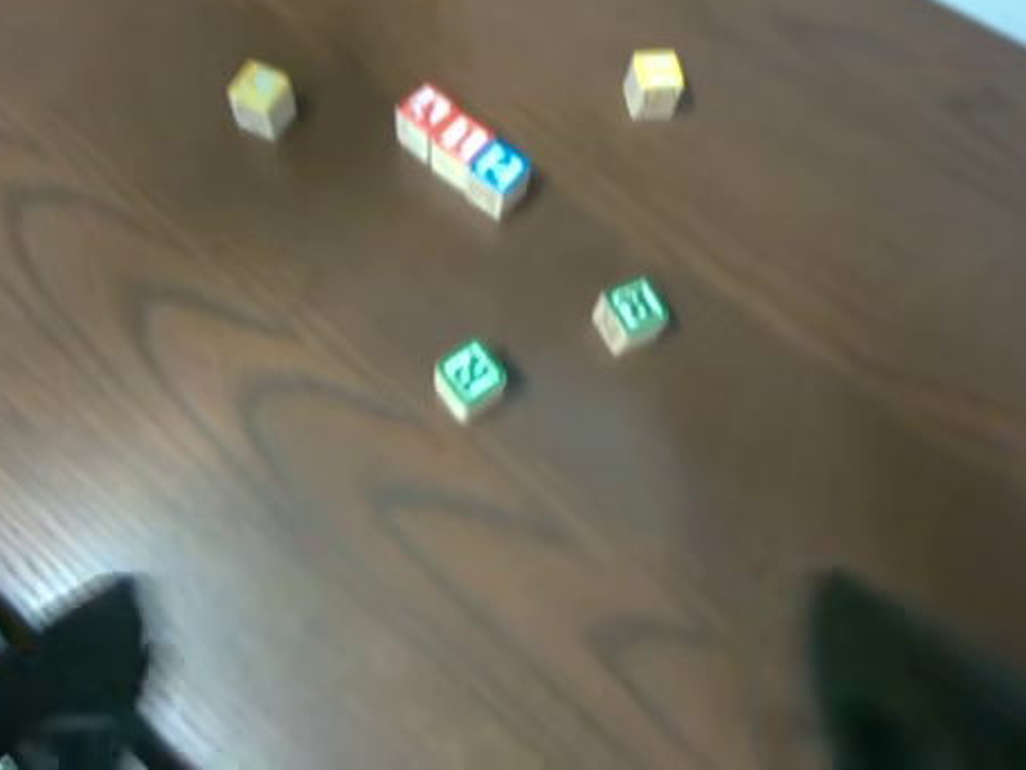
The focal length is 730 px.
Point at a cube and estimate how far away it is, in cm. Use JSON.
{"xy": [631, 311], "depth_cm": 41.5}
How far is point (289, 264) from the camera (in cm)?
44.9
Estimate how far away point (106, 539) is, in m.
0.383
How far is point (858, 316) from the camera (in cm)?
45.6
